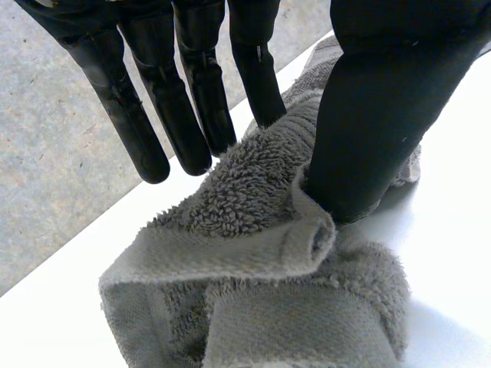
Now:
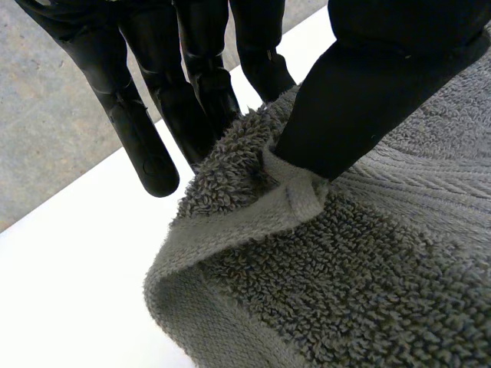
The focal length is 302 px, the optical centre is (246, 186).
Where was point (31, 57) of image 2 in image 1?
[16, 155]
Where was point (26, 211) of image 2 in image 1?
[9, 287]
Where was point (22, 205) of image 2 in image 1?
[5, 281]
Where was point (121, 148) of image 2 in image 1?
[95, 220]
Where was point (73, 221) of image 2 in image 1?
[51, 290]
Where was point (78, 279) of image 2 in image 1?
[54, 339]
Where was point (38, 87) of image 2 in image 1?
[22, 177]
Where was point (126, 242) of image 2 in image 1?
[96, 302]
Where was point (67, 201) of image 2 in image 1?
[46, 273]
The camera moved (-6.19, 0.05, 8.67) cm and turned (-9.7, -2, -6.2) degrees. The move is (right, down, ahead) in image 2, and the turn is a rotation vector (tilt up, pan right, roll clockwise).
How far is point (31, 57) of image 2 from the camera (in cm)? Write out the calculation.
Match in image 1: (16, 155)
Lens distortion: small
Without the rotation = (16, 155) rotated by (9.7, 2, 6.2) degrees = (31, 79)
Shift in y = 79 − 57 = 22 px
Pixels from centre = 79 − 186 = -107 px
Depth = (focal length × move down − pixels from centre × move ahead) ÷ shift = (302 × 0.05 − (-107) × 8.67) ÷ 22 = (15.1 − (-927.69)) ÷ 22 = 942.79 ÷ 22 = 42.9 cm
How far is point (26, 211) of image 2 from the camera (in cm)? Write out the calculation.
Match in image 1: (9, 287)
Lens distortion: small
Without the rotation = (9, 287) rotated by (9.7, 2, 6.2) degrees = (27, 207)
Shift in y = 207 − 211 = -4 px, too small to triangulate
Estimated depth ≈ 49.1 cm
